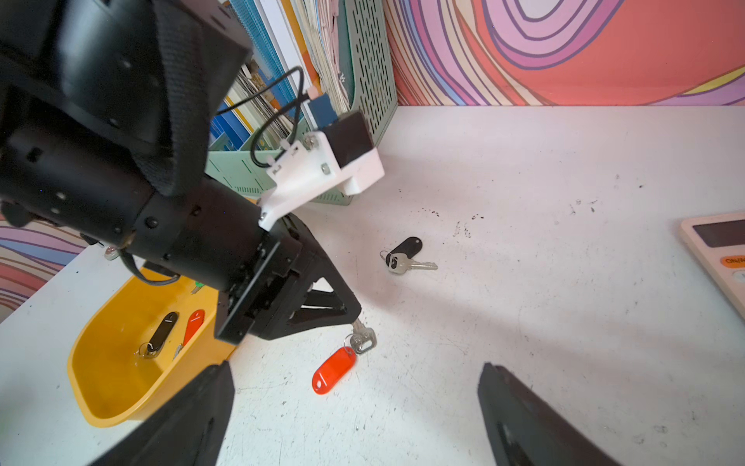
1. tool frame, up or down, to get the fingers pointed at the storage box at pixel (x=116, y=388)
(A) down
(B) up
A
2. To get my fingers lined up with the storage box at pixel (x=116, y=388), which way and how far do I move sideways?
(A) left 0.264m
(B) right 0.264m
A
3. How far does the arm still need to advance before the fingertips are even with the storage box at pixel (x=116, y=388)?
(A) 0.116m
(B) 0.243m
A
